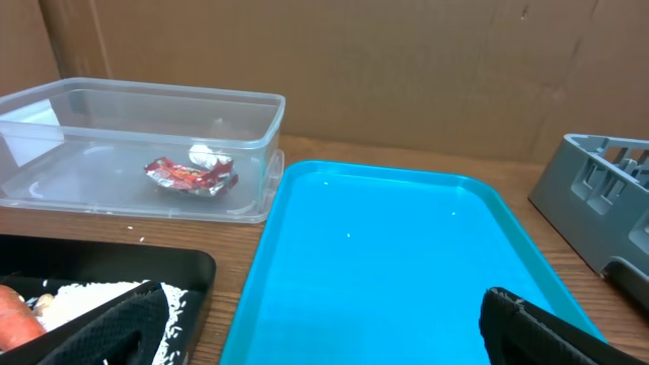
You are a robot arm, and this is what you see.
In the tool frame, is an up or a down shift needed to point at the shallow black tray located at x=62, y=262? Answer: down
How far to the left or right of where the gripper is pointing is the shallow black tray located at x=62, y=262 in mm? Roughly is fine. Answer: left: 227 millimeters
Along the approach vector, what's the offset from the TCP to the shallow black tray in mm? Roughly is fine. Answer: about 151 millimeters
